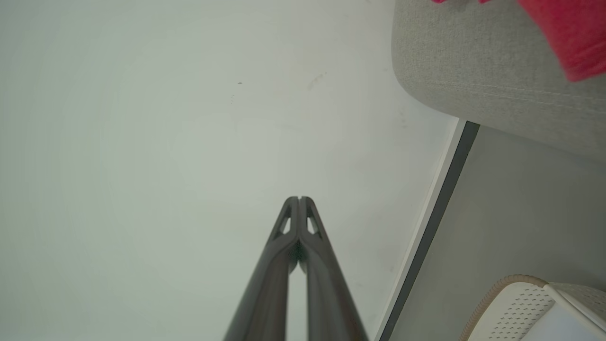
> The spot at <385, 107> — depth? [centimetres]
53.6 cm
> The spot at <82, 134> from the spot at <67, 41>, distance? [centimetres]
19.8 cm
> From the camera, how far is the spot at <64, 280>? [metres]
0.707 m
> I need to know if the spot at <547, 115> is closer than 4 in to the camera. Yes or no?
no
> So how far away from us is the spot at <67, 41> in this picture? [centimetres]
44.4 cm
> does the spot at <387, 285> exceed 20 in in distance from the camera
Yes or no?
yes
